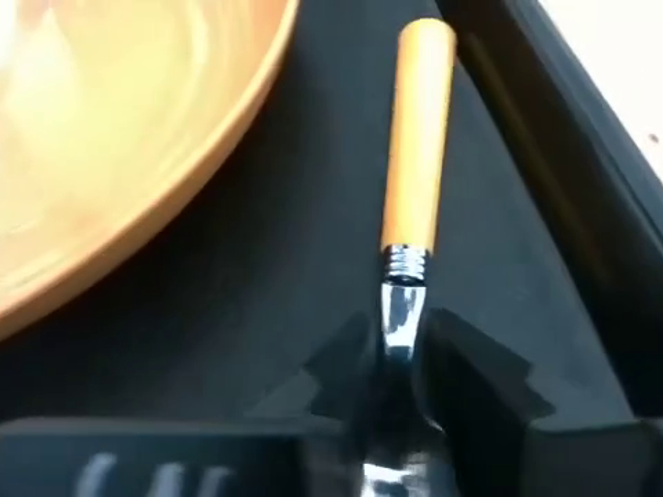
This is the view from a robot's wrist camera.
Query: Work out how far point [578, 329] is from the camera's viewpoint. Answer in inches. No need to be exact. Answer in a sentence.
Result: The estimated depth of point [578, 329] from the camera is 4 in.
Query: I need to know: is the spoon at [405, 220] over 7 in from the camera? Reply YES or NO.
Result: NO
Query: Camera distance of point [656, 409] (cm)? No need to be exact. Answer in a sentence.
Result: Along the camera's viewing axis, point [656, 409] is 10 cm out.
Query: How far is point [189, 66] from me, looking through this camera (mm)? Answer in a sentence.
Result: In this image, the depth of point [189, 66] is roughly 153 mm.
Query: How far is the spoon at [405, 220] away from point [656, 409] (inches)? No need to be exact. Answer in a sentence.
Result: The distance from the spoon at [405, 220] to point [656, 409] is 3 in.
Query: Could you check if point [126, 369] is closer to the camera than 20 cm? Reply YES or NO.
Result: YES
